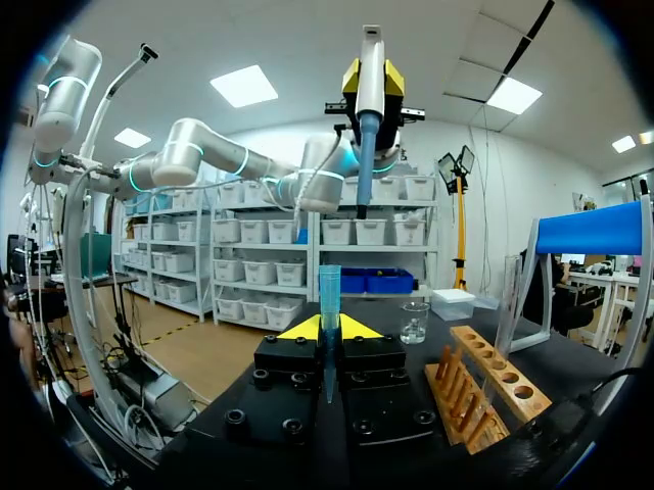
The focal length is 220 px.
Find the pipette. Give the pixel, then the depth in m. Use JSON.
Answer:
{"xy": [367, 123], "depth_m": 0.153}

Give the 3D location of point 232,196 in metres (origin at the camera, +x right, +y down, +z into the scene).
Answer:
(-1.082, -0.469, 2.163)

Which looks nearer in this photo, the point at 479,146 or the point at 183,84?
the point at 183,84

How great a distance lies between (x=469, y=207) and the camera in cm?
224.1

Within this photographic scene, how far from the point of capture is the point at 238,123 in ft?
8.346

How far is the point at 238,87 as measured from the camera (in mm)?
1720

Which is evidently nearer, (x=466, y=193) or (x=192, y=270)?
(x=466, y=193)

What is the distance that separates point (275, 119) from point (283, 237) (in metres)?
1.711

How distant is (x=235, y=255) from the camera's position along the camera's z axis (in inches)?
103.21

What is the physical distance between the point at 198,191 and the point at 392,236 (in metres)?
2.281

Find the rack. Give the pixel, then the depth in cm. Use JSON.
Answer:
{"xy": [495, 364], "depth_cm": 15.4}

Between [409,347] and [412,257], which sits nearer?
[409,347]

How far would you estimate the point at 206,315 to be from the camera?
2333mm

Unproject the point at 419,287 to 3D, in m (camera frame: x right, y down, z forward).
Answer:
(0.851, 0.465, 1.925)

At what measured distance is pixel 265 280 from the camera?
6.782 ft

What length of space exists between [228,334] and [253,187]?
1583 millimetres

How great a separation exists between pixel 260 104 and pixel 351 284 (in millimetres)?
2334

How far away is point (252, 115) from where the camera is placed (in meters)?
2.417

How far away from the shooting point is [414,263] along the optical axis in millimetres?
2333
